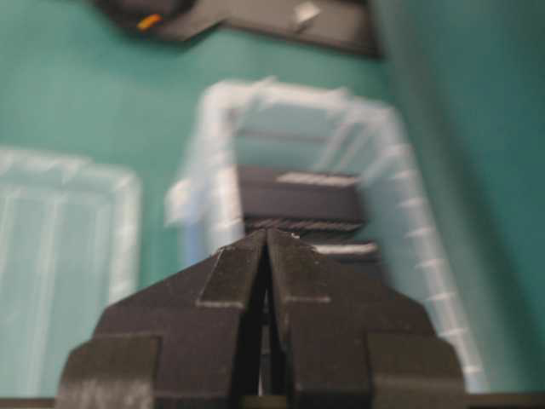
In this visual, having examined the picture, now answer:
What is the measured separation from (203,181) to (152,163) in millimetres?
165

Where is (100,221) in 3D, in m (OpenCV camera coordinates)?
(-0.169, 0.009, 0.556)

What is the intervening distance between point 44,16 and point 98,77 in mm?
116

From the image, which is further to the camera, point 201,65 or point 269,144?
point 201,65

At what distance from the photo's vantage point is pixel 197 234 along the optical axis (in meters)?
0.518

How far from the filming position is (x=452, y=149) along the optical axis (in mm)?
732

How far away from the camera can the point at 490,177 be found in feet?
2.196

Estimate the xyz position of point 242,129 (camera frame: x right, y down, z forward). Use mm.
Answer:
(-25, -77, 520)

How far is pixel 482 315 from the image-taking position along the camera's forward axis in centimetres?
63.9

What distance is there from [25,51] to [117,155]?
0.180 metres

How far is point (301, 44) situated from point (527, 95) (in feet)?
1.135

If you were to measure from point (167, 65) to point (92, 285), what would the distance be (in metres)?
0.332

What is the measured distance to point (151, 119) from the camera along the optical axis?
2.159 ft

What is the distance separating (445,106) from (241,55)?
0.291m

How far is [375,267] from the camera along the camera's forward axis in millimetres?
504

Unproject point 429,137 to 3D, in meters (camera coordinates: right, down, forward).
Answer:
(0.224, -0.104, 0.771)

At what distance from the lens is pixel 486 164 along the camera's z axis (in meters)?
0.677

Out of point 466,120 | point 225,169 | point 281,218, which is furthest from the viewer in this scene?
point 466,120

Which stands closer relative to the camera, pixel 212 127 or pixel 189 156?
pixel 212 127

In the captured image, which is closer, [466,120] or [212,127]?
[212,127]

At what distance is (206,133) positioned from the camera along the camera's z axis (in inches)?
17.78

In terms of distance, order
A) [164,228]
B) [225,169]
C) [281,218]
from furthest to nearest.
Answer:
[164,228] → [281,218] → [225,169]

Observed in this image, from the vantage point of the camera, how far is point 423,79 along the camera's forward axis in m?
0.799
